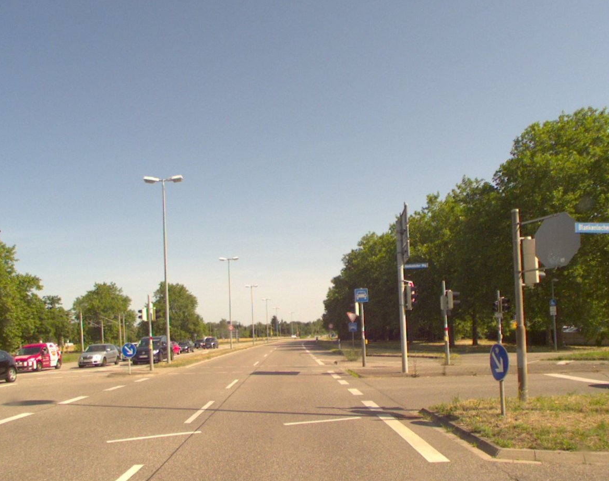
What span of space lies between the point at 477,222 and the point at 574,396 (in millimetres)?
26396

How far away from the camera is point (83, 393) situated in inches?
538

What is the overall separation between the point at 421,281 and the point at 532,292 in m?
15.9

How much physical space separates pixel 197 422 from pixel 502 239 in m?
33.6

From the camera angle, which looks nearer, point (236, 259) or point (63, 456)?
point (63, 456)

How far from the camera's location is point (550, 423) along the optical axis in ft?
23.1

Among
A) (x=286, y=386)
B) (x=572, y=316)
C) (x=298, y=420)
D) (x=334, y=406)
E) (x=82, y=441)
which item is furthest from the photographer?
(x=572, y=316)

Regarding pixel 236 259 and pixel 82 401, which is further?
pixel 236 259

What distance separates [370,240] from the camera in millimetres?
80581

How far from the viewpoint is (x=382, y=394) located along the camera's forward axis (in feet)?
39.5

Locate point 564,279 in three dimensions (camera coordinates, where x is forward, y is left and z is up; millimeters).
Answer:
(32788, -16336, -2594)

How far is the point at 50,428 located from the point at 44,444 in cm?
160

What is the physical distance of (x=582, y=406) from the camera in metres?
8.52

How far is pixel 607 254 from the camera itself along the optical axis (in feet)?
106

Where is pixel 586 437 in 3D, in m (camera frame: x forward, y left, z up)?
(6.13, -3.50, -2.42)

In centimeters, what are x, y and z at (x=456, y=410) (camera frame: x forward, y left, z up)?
(850, -261, -289)

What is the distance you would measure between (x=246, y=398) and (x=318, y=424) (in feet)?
13.2

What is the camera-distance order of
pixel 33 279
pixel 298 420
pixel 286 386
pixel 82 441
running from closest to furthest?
pixel 82 441 → pixel 298 420 → pixel 286 386 → pixel 33 279

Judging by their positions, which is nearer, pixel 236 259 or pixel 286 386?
pixel 286 386

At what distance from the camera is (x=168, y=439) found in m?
7.15

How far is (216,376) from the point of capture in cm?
1883

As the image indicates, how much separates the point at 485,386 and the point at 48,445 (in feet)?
35.6

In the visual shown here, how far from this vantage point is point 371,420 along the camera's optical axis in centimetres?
845
